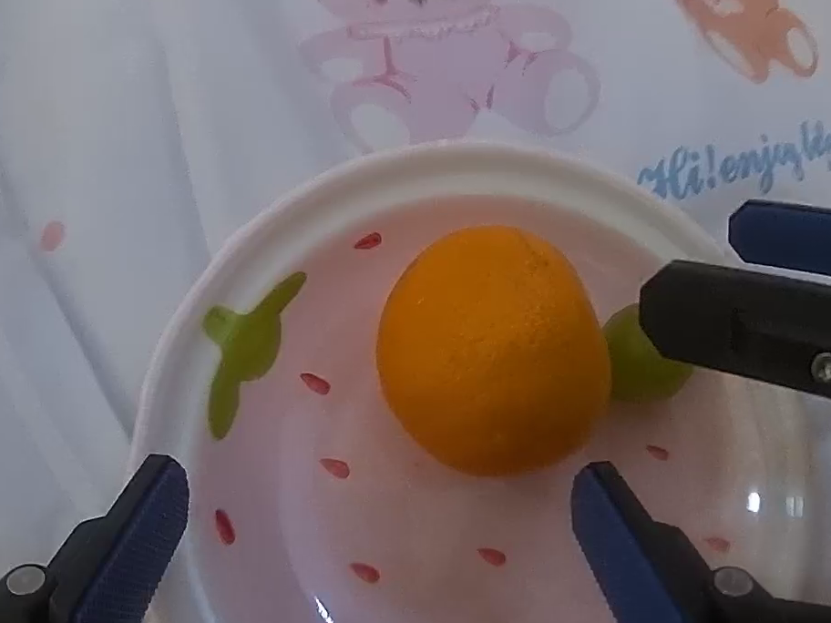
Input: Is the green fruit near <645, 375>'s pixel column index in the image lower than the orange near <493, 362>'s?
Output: no
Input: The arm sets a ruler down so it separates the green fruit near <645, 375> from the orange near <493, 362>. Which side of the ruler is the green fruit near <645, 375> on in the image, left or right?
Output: right
